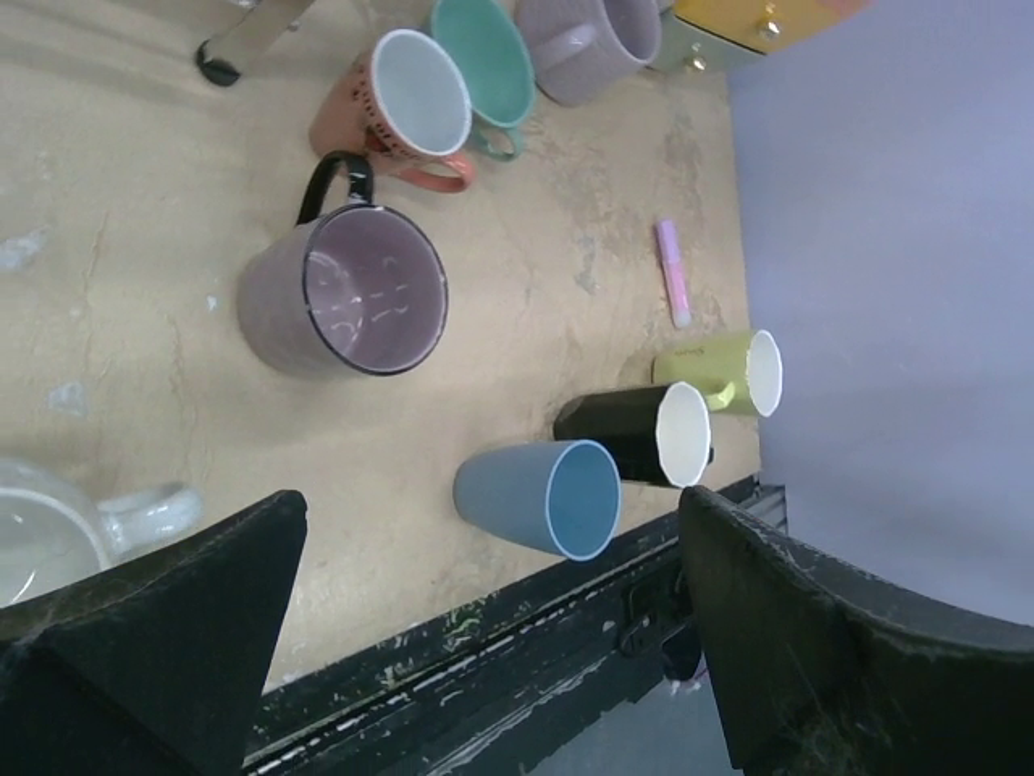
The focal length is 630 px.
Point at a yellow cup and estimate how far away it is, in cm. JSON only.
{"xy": [734, 367], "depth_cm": 58.8}
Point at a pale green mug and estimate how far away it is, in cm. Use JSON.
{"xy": [475, 31], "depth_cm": 44.7}
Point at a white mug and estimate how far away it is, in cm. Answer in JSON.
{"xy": [91, 534], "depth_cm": 23.1}
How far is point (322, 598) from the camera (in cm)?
39.0
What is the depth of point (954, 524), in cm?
75.1
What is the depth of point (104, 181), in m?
0.312
